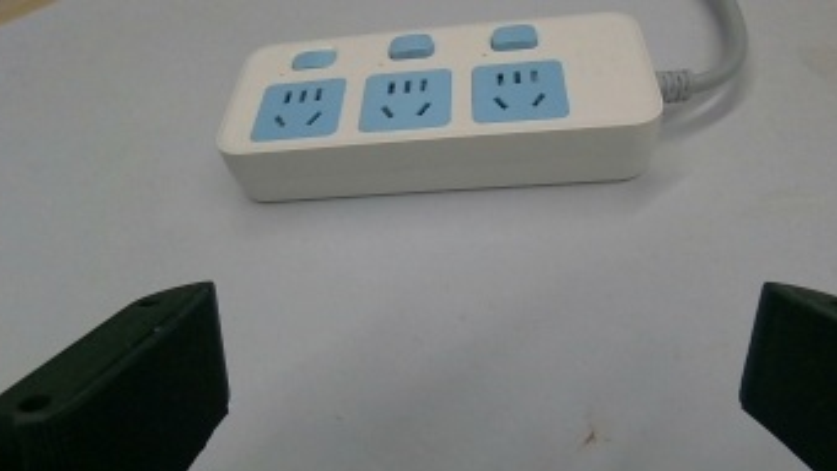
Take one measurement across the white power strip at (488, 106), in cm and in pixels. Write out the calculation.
Actual span ≈ 16.2 cm
Endpoints: (222, 129), (658, 92)
Span in the image = sqrt((658 - 222)^2 + (129 - 92)^2) = 438 px
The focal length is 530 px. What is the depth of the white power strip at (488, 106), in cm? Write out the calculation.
Distance = focal length * actual span / span in the image = 530 * 16.2 / 438 = 19.6 cm
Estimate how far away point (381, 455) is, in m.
0.16
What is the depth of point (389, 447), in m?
0.16
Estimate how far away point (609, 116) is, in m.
0.18
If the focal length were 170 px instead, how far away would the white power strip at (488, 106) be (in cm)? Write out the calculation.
Distance = focal length * actual span / span in the image = 170 * 16.2 / 438 = 6.3 cm
